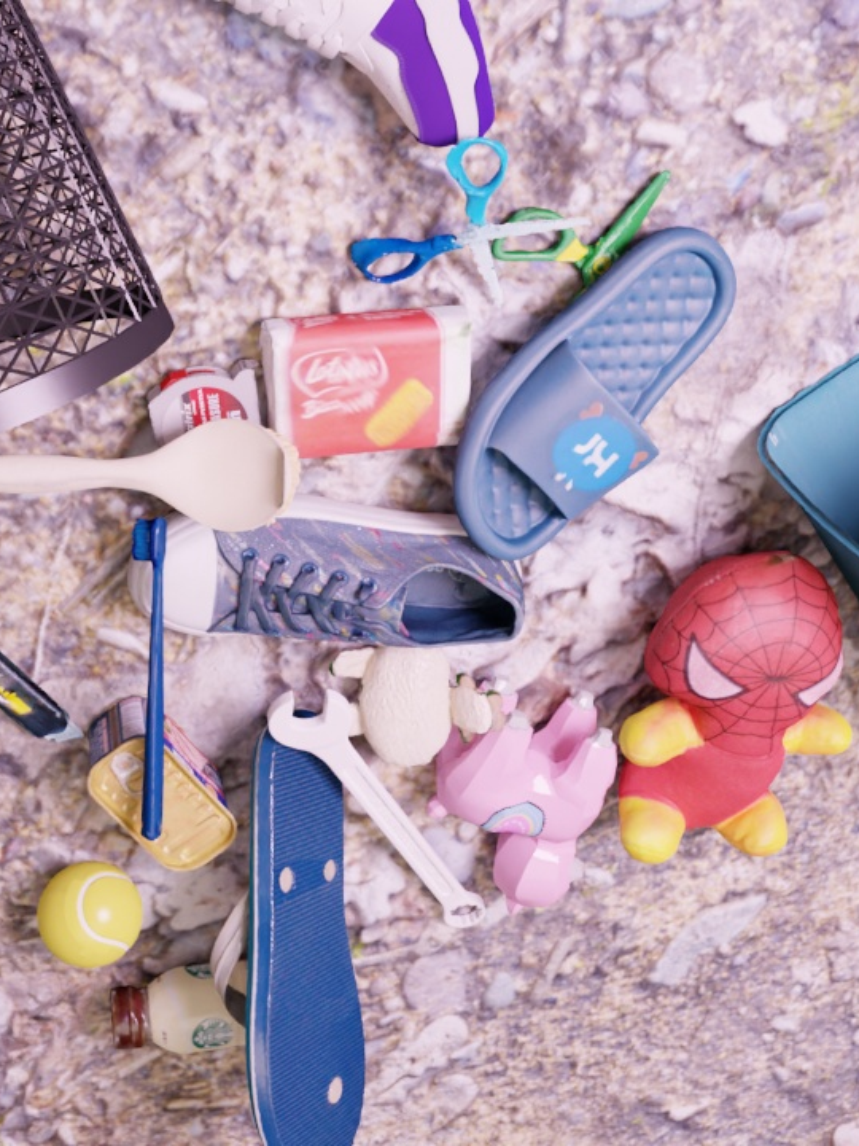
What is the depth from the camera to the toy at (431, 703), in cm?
89.2
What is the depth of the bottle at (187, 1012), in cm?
97.3
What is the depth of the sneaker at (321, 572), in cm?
83.3
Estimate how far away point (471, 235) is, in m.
0.757
